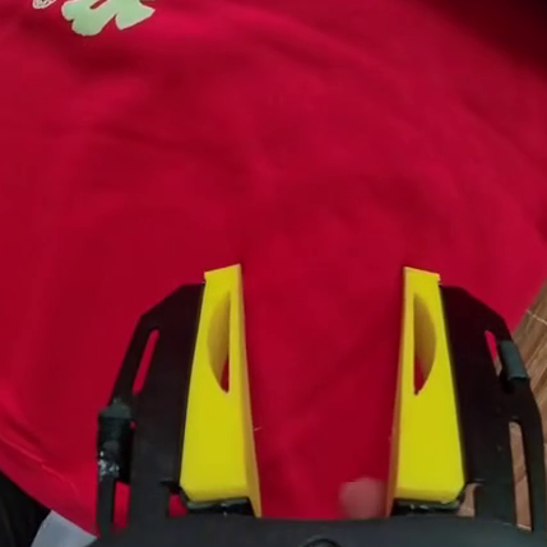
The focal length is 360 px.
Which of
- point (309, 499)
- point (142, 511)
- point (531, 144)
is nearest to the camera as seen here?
point (142, 511)

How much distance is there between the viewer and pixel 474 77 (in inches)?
4.92

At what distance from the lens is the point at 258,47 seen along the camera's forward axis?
13.8 cm

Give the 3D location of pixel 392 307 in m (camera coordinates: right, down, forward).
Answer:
(0.051, 0.015, 0.147)

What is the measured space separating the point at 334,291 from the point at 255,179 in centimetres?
5.8

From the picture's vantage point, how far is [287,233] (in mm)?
150

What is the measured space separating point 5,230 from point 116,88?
0.312ft

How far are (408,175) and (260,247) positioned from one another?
0.07 m

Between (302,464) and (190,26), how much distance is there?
215 mm

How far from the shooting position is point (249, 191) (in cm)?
15.0

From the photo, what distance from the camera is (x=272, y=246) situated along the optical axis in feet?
0.50

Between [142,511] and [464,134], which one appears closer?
[142,511]

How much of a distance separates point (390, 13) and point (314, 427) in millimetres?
193

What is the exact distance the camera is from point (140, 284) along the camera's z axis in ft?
0.54

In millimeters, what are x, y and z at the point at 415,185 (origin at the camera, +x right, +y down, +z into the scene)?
(58, -37, 138)

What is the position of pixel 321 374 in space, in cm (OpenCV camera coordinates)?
(2.1, 4.5, 15.5)

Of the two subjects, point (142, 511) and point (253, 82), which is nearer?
point (142, 511)

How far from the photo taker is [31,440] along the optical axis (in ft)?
0.61

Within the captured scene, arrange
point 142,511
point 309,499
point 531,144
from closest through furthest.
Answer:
point 142,511, point 531,144, point 309,499

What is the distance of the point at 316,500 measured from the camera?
6.36 inches

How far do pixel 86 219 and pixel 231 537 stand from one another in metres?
0.16

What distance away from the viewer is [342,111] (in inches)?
5.45
